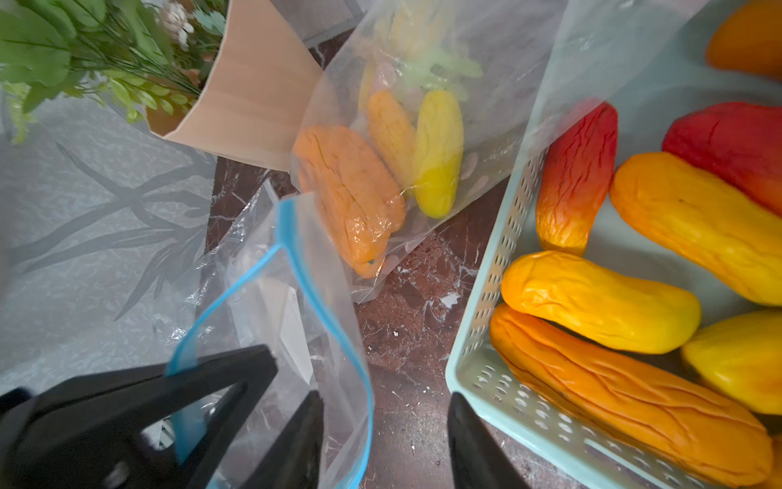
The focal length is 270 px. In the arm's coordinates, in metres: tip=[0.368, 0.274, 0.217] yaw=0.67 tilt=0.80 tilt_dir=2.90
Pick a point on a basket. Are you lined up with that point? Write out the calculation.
Basket: pixel (625, 469)
Spot straight below the gripper: (491, 333)
Offset right in the image ≈ 0.083 m
Offset up in the image ≈ -0.071 m
Image right, in the arm's axes = (cos(yaw), sin(yaw)) = (cos(0.67), sin(0.67)) = (0.784, 0.621)
Image up, in the arm's axes = (-sin(yaw), cos(yaw)) = (-0.621, 0.784)
Move = offset right · image right + offset up · image up = 0.083 · (0.784, 0.621) + (-0.071) · (-0.621, 0.784) = (0.109, -0.004) m
New position = tip + move = (0.368, 0.274) + (0.109, -0.004) = (0.477, 0.270) m
Length of the move = √(0.109² + (-0.004)²) = 0.109 m
Lined up (within 0.02 m)? 0.109 ≥ 0.02, so no
